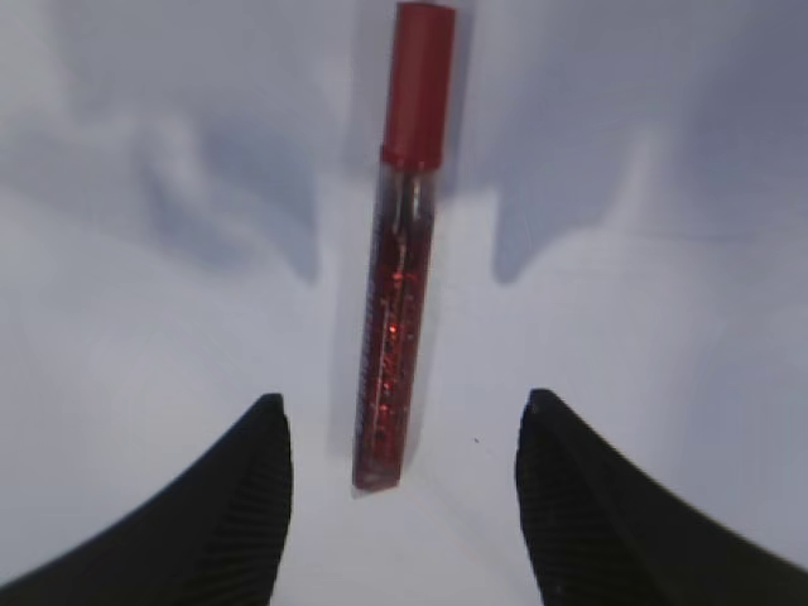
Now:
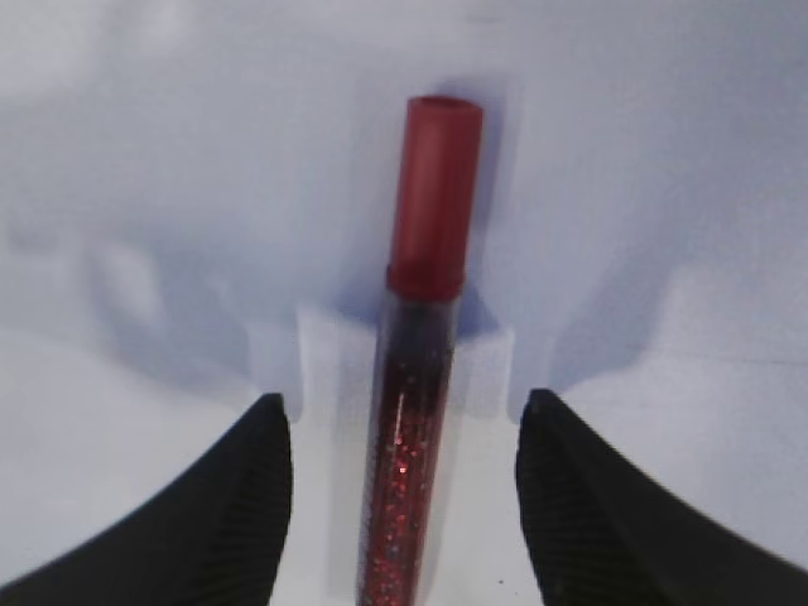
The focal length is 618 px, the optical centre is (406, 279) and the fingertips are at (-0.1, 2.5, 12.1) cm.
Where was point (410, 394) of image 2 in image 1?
[400, 251]
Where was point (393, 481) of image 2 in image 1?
[386, 332]
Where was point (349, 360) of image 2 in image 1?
[352, 214]
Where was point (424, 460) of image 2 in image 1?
[412, 312]
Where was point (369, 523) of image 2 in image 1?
[366, 373]
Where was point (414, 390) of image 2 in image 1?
[403, 250]
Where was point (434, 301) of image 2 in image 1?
[420, 171]
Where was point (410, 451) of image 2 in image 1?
[400, 305]
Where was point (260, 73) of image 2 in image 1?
out of view
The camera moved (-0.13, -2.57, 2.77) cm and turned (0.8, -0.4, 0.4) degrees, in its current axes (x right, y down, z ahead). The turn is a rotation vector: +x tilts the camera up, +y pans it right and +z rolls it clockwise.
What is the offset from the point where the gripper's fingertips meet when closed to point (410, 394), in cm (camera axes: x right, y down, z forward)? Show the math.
Same point in image 1: (400, 251)
Lens distortion: small
Without the rotation = (400, 251) rotated by (-0.8, 0.4, -0.4) degrees = (404, 260)
Shift in y = 260 − 394 = -134 px
Pixels from centre = 260 − 279 = -19 px
Depth = (focal length × move down − pixels from centre × move ahead) ÷ shift = (618 × (-2.57) − (-19) × 2.77) ÷ (-134) = (-1588.26 − (-52.63)) ÷ (-134) = -1535.63 ÷ (-134) = 11.5 cm
Right of the camera = (x − centre x) × depth ÷ focal length = (410 − 406) × 11.5 ÷ 618 = 0.1 cm
Down from the camera = (y − centre y) × depth ÷ focal length = (394 − 279) × 11.5 ÷ 618 = 2.1 cm
Offset = (right, down, depth) − fingertips = (0.1, 2.1, 11.5) − (-0.1, 2.5, 12.1) = (0.2, -0.4, -0.6) cm
Would closing now pinch that exact spot? yes
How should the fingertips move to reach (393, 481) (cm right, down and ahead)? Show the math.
Same point in image 1: (386, 332)
Lens distortion: small
Without the rotation = (386, 332) rotated by (-0.8, 0.4, -0.4) degrees = (391, 341)
Shift in y = 341 − 481 = -140 px
Pixels from centre = 341 − 279 = 62 px
Depth = (focal length × move down − pixels from centre × move ahead) ÷ shift = (618 × (-2.57) − 62 × 2.77) ÷ (-140) = (-1588.26 − 171.74) ÷ (-140) = -1760 ÷ (-140) = 12.6 cm
Right of the camera = (x − centre x) × depth ÷ focal length = (393 − 406) × 12.6 ÷ 618 = -0.3 cm
Down from the camera = (y − centre y) × depth ÷ focal length = (481 − 279) × 12.6 ÷ 618 = 4.1 cm
Offset = (right, down, depth) − fingertips = (-0.3, 4.1, 12.6) − (-0.1, 2.5, 12.1) = (-0.2, 1.6, 0.5) cm
Would closing now pinch that exact spot? maybe
